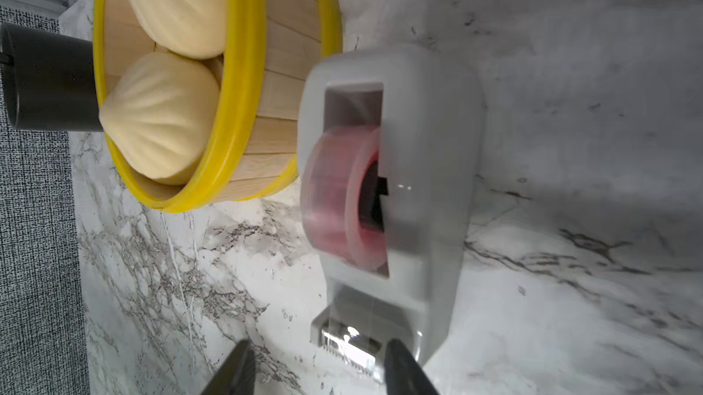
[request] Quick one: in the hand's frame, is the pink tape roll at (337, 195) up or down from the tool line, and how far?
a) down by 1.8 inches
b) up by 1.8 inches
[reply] b
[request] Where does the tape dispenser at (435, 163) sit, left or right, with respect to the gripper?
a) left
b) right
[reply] b
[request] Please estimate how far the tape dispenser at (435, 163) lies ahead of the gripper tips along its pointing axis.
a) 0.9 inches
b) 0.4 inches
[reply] a
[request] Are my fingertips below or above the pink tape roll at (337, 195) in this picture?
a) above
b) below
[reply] b
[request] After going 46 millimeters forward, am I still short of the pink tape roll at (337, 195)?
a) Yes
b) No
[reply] b
